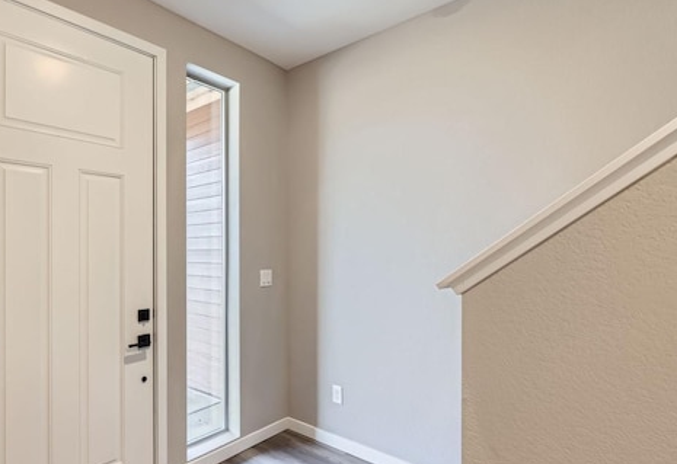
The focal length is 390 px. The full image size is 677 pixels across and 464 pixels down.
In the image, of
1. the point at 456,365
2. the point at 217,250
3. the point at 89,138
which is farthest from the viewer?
the point at 217,250

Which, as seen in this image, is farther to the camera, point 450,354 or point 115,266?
point 450,354

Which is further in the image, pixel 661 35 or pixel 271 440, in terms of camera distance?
pixel 271 440

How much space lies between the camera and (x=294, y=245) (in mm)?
2808

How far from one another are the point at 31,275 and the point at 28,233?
18cm

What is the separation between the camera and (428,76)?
7.57 ft

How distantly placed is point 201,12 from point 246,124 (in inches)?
26.4

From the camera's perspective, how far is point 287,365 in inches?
110

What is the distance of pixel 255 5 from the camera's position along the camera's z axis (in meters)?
2.12

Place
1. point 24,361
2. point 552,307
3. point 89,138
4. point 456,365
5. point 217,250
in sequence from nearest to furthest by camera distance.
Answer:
point 552,307 < point 24,361 < point 89,138 < point 456,365 < point 217,250

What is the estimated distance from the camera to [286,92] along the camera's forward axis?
9.46ft

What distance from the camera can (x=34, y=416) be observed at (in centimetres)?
148

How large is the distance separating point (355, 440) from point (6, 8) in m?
2.86

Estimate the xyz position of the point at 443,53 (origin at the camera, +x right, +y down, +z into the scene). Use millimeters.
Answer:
(552, -970, 2270)

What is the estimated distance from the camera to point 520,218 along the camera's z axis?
2.01m

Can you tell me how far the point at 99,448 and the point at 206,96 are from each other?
2162mm

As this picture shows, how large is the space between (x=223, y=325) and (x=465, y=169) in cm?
176

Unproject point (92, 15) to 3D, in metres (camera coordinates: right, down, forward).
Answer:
(-1.18, -1.03, 1.78)

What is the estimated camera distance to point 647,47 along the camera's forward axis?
5.92 ft

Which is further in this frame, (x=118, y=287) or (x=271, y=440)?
(x=271, y=440)

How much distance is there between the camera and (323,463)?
7.63 ft

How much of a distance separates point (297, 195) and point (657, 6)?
6.48 ft

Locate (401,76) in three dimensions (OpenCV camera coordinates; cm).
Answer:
(35, -91, 240)
